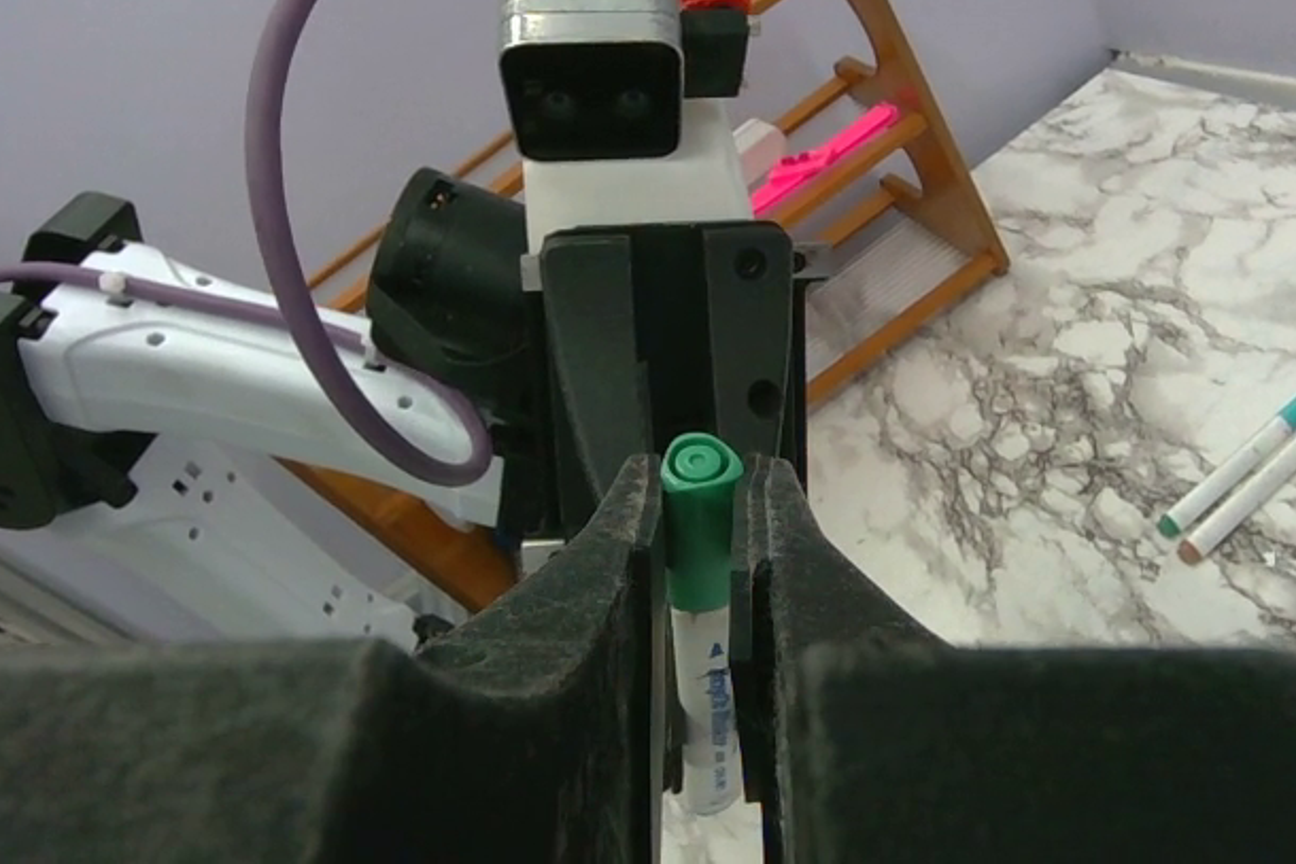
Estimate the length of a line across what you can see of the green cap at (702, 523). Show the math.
Physical size ≈ 2.8 cm
Edges: (702, 434), (702, 610)
Apparent size = 610 − 434 = 176 px
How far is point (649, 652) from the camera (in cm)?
10.0
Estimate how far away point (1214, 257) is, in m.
0.63
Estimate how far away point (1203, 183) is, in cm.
68.6
